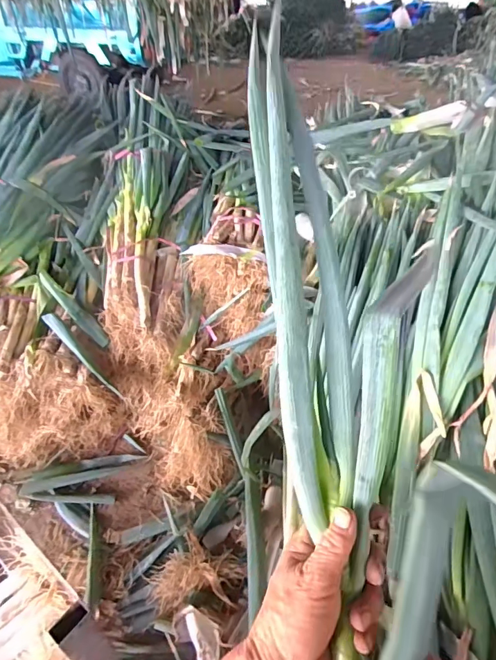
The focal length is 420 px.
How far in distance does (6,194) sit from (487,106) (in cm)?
126.1

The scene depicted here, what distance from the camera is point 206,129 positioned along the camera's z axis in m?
1.293

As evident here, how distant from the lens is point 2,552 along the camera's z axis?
0.643 metres

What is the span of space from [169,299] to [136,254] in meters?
0.150

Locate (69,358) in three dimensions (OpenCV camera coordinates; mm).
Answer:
(-436, 70, 1017)

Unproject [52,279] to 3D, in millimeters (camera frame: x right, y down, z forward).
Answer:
(-522, -136, 1110)

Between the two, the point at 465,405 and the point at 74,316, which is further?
the point at 74,316

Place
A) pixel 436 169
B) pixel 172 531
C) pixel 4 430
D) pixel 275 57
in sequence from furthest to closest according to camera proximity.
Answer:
pixel 436 169 > pixel 4 430 > pixel 172 531 > pixel 275 57

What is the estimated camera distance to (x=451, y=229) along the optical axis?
0.836 m

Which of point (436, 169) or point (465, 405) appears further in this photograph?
point (436, 169)

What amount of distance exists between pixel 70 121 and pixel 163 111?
0.270 meters

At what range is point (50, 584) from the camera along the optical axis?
0.569 meters

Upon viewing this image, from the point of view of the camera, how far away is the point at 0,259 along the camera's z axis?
3.501ft

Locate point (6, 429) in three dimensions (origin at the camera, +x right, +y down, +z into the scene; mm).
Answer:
(-574, 238, 990)

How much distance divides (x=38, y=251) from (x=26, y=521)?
69.3cm

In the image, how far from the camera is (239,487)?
0.934 meters

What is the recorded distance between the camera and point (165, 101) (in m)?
1.250

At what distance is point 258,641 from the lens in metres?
0.271

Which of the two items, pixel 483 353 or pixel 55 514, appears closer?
pixel 483 353

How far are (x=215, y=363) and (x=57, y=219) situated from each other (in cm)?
60.4

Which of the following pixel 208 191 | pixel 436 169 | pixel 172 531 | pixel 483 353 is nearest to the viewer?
pixel 483 353

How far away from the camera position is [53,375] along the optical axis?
99.2cm

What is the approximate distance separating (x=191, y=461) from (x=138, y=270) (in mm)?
493
